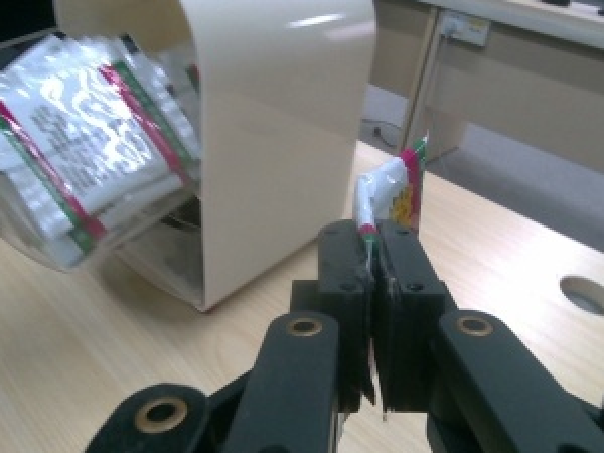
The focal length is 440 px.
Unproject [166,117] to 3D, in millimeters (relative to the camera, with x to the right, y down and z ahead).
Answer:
(-62, -50, 204)

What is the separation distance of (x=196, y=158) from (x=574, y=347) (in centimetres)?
29.8

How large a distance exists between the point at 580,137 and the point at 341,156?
130.2cm

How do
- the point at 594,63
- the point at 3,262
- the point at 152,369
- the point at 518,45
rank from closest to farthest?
1. the point at 152,369
2. the point at 3,262
3. the point at 594,63
4. the point at 518,45

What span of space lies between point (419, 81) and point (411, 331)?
1621 millimetres

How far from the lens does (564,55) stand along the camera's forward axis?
1.25 m

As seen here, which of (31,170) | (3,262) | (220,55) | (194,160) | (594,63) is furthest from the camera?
(594,63)

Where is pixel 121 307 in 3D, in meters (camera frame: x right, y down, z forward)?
(-0.122, 0.055, 0.302)

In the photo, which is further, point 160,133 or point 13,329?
point 13,329

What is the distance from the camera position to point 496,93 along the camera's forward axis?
1.42m

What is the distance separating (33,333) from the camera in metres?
0.28

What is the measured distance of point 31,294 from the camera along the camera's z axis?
11.93 inches

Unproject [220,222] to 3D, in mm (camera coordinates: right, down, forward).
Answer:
(-46, -2, 254)

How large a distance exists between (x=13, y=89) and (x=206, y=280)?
137 millimetres

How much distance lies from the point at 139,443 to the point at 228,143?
0.19 meters

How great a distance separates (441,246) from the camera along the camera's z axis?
0.40m

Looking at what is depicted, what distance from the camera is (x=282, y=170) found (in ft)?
0.91

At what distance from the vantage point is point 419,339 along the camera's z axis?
0.245 feet

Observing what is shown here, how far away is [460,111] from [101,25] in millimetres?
1455

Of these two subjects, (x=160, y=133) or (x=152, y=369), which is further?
(x=152, y=369)

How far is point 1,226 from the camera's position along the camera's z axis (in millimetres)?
188

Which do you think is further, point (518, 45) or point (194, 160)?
point (518, 45)

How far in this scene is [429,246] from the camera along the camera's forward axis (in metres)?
0.39
